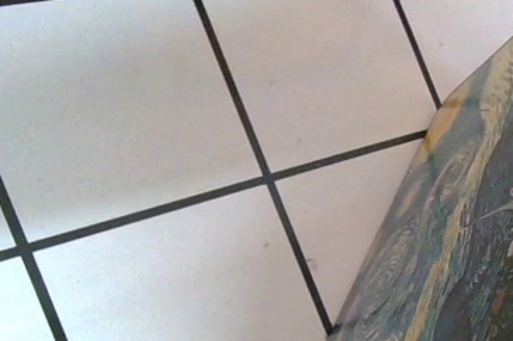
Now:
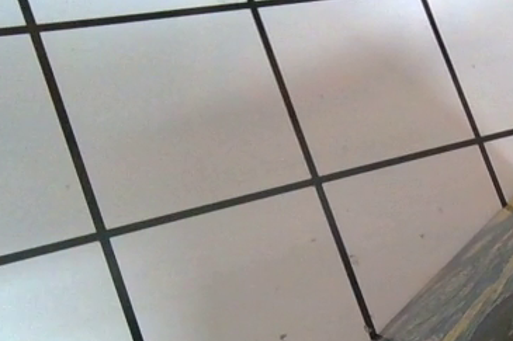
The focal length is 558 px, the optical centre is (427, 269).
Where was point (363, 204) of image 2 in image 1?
[321, 203]
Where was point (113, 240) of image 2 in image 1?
[37, 255]
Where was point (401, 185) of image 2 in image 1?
[362, 180]
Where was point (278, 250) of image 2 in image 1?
[228, 257]
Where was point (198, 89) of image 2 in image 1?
[130, 77]
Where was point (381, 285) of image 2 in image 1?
[343, 291]
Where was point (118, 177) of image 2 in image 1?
[40, 182]
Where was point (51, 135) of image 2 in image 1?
out of view
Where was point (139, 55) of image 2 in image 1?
[58, 39]
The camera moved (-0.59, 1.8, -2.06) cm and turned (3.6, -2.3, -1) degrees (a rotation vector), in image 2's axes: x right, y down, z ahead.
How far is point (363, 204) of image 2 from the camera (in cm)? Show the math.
Match in image 1: (321, 203)
Lens distortion: small
Without the rotation = (321, 203) rotated by (-3.6, 2.3, 1) degrees = (345, 237)
Disparity in y = 237 - 204 = 33 px
Pixels from centre = 237 - 269 = -32 px
Depth = (focal length × move down - pixels from centre × move ahead) / disparity = (558 × 1.8 - (-32) × (-2.06)) / 33 = (1004.4 - 65.92) / 33 = 938.48 / 33 = 28.4 cm
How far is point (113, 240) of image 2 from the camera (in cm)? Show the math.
Match in image 1: (37, 255)
Lens distortion: too large to triangulate
Estimated depth ≈ 24.3 cm
